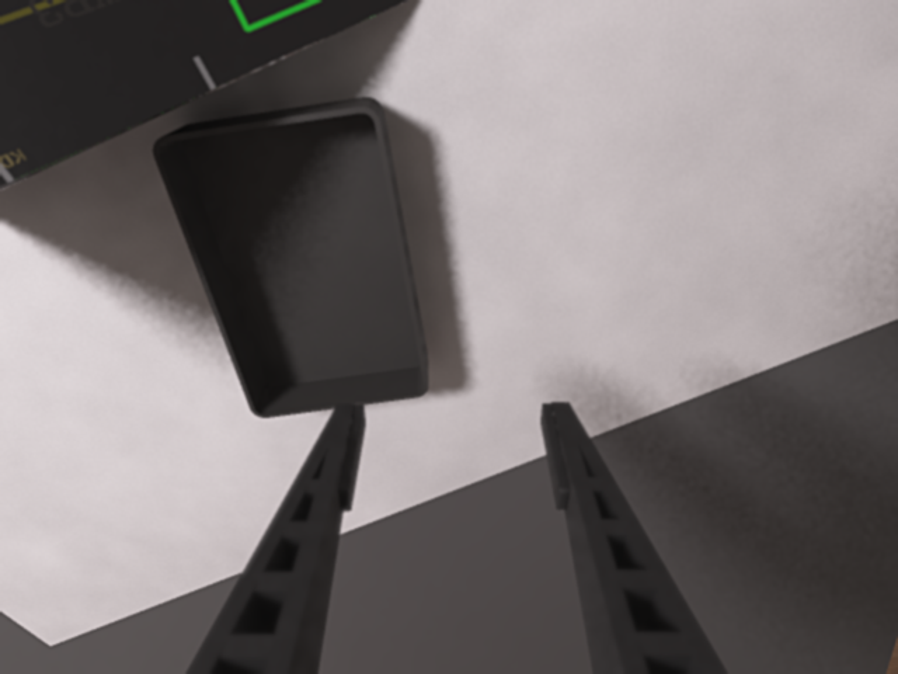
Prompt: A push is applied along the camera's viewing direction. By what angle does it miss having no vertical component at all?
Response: 60°

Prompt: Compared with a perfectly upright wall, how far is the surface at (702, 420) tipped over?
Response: 90°

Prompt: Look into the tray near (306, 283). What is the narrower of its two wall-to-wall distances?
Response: 5.8 cm

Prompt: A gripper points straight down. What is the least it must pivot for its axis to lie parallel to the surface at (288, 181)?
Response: 90°

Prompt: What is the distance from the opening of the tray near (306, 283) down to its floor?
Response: 1.7 cm

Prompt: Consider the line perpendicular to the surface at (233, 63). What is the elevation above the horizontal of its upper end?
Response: 57°

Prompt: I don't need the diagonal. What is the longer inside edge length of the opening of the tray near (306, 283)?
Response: 9.0 cm

